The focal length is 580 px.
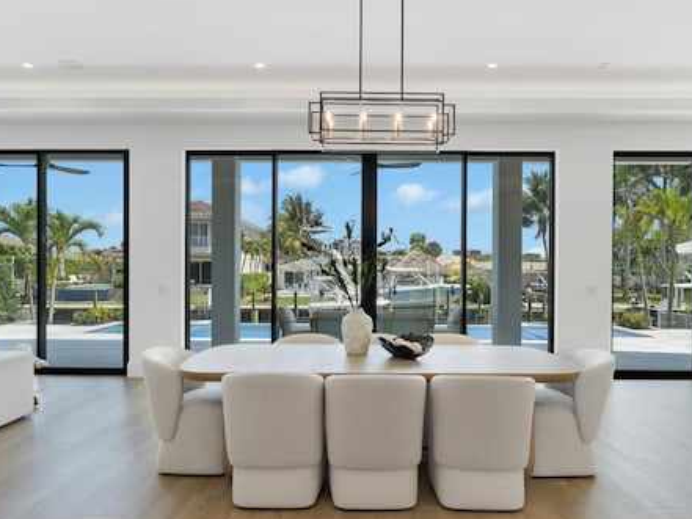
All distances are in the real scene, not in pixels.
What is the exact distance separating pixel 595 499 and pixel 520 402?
31.9 inches

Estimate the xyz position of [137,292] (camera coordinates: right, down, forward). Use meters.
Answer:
(-2.27, 0.36, 6.37)

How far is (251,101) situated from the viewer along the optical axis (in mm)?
5789

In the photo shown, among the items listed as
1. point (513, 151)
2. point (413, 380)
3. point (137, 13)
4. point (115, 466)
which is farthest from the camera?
point (513, 151)

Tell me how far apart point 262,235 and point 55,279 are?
7.72 ft

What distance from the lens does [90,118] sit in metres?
6.18

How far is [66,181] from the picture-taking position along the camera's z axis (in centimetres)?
654

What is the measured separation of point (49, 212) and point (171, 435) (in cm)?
424

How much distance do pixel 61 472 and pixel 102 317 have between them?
11.0 feet

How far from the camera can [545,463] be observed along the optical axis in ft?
10.8

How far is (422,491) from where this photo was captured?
3.11 meters

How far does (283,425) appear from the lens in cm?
276

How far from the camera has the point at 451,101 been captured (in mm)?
5787

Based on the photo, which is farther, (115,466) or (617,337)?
(617,337)

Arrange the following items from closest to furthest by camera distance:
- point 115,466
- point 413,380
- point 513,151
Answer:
point 413,380
point 115,466
point 513,151

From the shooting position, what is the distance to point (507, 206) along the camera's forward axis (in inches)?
254

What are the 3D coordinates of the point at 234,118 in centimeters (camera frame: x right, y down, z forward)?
(-115, -146, 611)

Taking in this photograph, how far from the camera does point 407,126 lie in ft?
14.8

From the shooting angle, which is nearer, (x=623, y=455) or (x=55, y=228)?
(x=623, y=455)

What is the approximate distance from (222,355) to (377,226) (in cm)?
315

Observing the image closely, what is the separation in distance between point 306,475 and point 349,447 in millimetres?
292

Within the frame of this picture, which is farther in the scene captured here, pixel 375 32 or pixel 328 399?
pixel 375 32

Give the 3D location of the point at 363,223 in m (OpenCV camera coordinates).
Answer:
(0.19, -0.39, 6.40)
